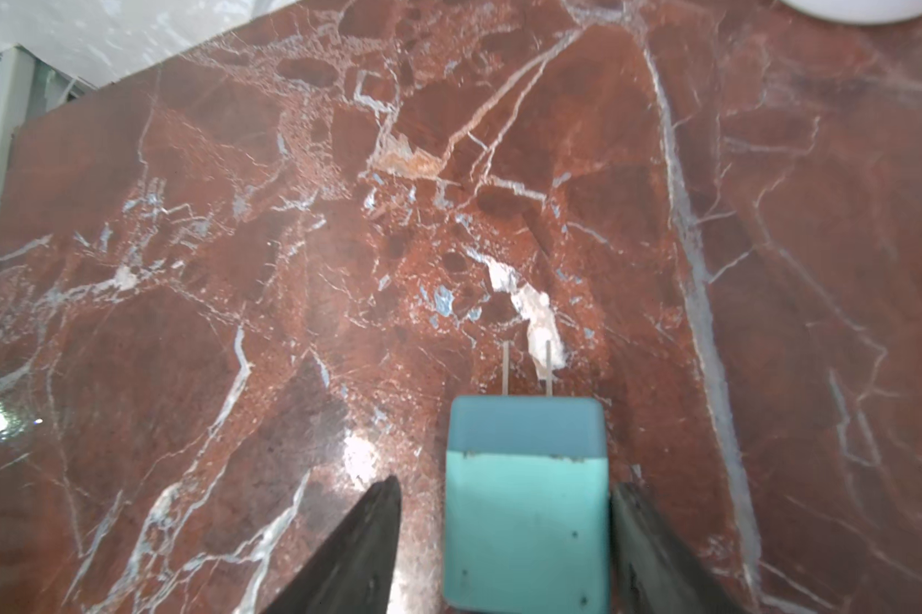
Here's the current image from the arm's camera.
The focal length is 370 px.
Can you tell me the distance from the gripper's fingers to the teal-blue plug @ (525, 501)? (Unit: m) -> 0.009 metres
